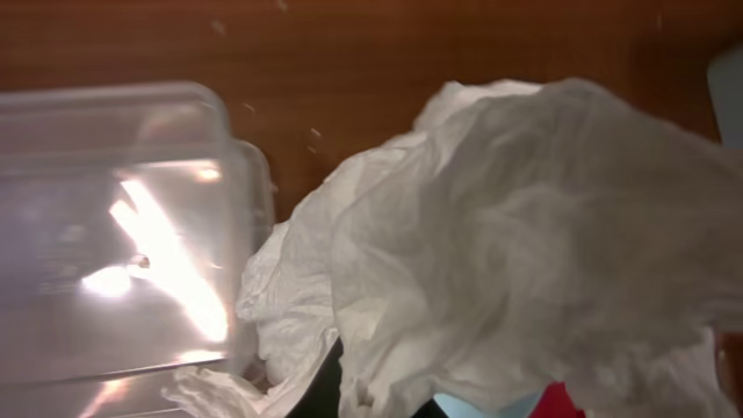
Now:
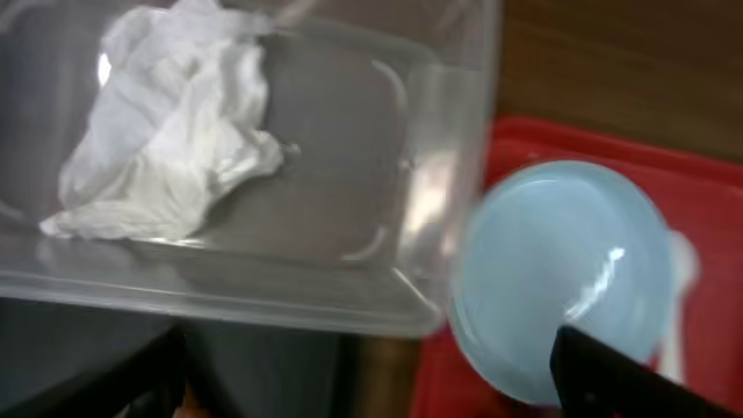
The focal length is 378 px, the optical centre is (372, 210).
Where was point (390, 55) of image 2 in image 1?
[195, 153]
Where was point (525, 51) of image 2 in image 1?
[324, 111]
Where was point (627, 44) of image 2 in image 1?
[421, 75]
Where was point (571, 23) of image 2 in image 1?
[361, 74]
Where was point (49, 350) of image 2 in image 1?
out of view
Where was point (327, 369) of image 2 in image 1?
out of view
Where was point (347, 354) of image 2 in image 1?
out of view
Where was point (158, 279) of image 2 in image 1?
out of view
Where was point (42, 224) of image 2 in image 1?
out of view
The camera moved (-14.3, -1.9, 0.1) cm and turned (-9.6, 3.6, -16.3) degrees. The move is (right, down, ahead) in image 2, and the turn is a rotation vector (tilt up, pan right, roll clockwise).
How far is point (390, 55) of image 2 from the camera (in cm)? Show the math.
Same point in image 1: (195, 153)
Lens distortion: small
Corrected for the turn = (195, 153) rotated by (9.6, -3.6, 16.3) degrees = (190, 28)
Parallax in x = 190 - 390 = -200 px
Pixels from centre = 190 - 372 = -182 px
Depth = (focal length × move right - pixels from centre × move ahead) / parallax = (378 × (-14.3) - (-182) × 0.1) / (-200) = (-5405.4 - (-18.2)) / (-200) = -5387.2 / (-200) = 26.9 cm
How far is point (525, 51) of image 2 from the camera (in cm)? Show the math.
Same point in image 1: (324, 111)
Lens distortion: small
Corrected for the turn = (324, 111) rotated by (9.6, -3.6, 16.3) degrees = (337, 25)
Parallax in x = 337 - 525 = -188 px
Pixels from centre = 337 - 372 = -35 px
Depth = (focal length × move right - pixels from centre × move ahead) / parallax = (378 × (-14.3) - (-35) × 0.1) / (-188) = (-5405.4 - (-3.5)) / (-188) = -5401.9 / (-188) = 28.7 cm
